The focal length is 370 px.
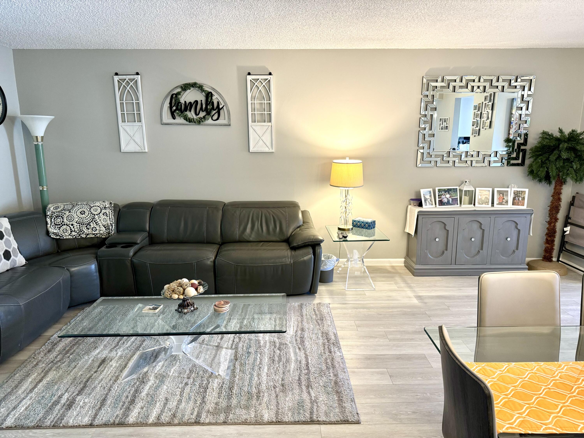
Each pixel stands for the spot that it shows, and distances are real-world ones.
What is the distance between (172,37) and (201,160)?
50.7 inches

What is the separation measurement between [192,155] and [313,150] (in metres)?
1.40

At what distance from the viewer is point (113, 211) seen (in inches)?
153

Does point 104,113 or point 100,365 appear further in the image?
point 104,113

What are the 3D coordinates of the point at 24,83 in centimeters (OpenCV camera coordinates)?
(-291, -148, 399)

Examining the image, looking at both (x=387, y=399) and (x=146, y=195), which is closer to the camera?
(x=387, y=399)

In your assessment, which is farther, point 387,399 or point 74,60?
point 74,60

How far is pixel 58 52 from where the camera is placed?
3930 millimetres

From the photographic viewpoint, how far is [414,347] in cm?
272

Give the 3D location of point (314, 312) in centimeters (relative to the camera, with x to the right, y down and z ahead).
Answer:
(20, 83, 324)

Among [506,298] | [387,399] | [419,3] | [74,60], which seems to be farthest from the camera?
[74,60]

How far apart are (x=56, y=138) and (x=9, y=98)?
57cm

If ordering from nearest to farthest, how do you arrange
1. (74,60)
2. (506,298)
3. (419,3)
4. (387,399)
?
(506,298) → (387,399) → (419,3) → (74,60)

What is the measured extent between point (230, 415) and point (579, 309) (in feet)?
10.7

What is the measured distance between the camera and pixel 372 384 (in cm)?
230

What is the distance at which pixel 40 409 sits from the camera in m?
2.06

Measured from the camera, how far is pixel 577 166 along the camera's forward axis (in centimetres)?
388

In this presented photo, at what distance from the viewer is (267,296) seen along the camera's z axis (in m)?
2.75

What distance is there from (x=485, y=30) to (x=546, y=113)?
1.50 m

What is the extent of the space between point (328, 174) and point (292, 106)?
2.89 feet

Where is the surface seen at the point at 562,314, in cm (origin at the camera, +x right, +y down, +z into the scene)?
(239, 84, 324)

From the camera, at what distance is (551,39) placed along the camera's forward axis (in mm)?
3693

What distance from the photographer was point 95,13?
2.89 metres
